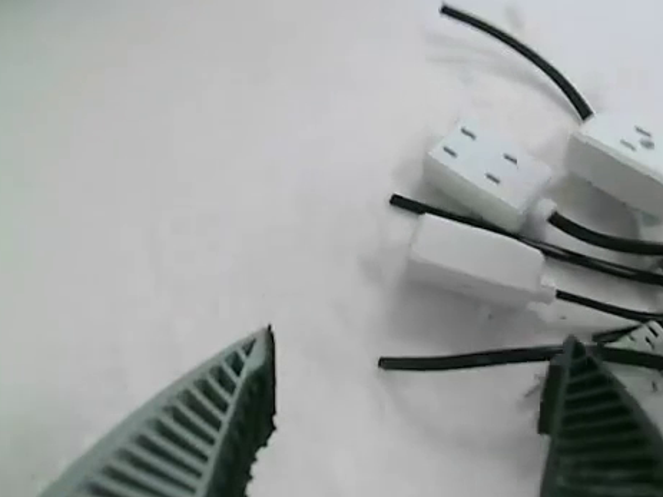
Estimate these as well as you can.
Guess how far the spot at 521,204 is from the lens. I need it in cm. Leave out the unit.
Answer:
24.6
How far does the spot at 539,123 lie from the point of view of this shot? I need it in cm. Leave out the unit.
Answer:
26.8
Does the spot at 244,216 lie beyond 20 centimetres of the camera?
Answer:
Yes.
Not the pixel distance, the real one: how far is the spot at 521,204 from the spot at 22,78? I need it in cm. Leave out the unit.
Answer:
23.6
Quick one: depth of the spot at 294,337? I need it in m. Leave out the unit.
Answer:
0.248
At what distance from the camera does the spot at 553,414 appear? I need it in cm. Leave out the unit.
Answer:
11.2
